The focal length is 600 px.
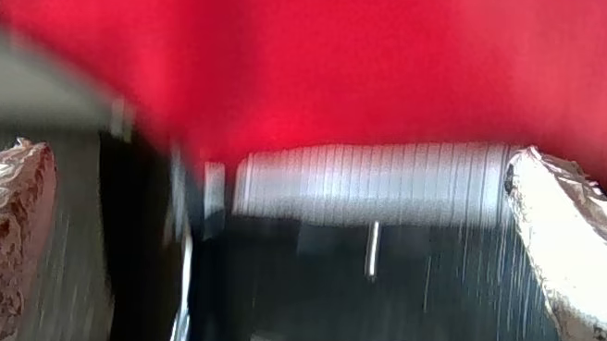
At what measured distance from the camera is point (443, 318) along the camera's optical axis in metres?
0.215

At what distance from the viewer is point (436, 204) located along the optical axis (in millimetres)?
219

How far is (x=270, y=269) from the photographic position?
28.6 cm

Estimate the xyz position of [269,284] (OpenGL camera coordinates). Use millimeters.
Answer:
(-17, -55, -287)

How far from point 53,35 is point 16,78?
8.50 inches

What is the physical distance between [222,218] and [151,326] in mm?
444

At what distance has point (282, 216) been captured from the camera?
0.281 meters

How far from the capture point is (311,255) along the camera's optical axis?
26.4cm

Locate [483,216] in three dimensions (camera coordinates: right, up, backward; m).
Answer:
(0.059, -0.016, -0.206)

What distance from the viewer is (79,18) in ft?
0.944

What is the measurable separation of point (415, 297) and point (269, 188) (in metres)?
0.097

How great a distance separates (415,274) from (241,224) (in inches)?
4.36

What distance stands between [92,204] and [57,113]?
0.345ft

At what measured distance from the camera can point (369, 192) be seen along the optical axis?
0.242 metres

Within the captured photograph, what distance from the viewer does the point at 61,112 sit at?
0.623 meters

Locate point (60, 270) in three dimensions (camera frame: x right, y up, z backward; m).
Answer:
(-0.253, -0.104, -0.593)

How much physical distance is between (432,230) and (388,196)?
23mm

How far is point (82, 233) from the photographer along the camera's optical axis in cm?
61.6
